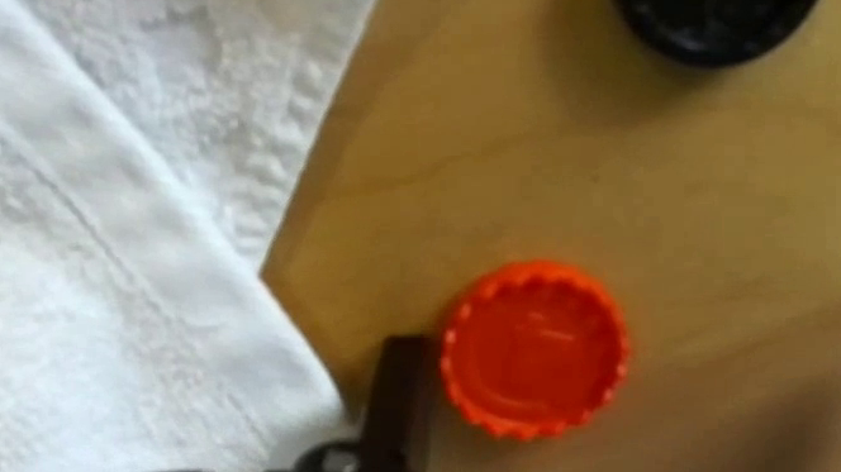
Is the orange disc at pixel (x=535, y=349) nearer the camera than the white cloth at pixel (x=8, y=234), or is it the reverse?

white cloth

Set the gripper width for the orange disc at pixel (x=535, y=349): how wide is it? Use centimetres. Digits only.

3.1

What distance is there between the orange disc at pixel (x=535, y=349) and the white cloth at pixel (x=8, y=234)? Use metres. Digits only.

0.079

